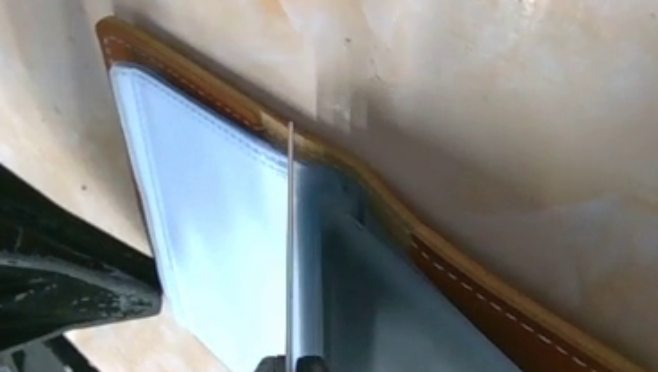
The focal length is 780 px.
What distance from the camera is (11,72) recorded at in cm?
26.7

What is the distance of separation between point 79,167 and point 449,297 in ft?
0.54

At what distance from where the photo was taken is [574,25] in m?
0.10

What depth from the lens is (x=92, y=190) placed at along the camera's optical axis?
26.3 centimetres

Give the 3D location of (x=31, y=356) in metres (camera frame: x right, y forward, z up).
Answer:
(-0.193, 0.487, -0.110)

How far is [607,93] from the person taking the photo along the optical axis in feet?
0.34

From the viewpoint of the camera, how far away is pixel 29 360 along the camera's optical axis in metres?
0.50

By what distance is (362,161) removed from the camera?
14.7 cm

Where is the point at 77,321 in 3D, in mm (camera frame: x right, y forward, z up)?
(-75, 227, -40)

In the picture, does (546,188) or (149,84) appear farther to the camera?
(149,84)

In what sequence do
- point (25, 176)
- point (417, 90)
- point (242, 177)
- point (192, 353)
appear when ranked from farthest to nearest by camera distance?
point (25, 176)
point (192, 353)
point (242, 177)
point (417, 90)

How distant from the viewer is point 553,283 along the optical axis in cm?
12.5

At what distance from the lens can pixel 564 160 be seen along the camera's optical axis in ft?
0.37

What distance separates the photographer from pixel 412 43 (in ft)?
0.41

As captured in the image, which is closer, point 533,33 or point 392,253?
point 533,33

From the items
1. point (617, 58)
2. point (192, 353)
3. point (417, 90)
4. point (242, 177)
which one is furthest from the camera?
point (192, 353)

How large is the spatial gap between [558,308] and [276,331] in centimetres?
8.0

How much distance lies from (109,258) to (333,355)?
8.7 centimetres

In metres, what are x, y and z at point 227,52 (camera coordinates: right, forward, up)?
(-0.021, 0.163, 0.027)

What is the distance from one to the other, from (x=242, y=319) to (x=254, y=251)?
0.03 meters

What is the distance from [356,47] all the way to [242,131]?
0.04 metres

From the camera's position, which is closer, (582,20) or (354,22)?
(582,20)

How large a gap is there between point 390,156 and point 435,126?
14mm
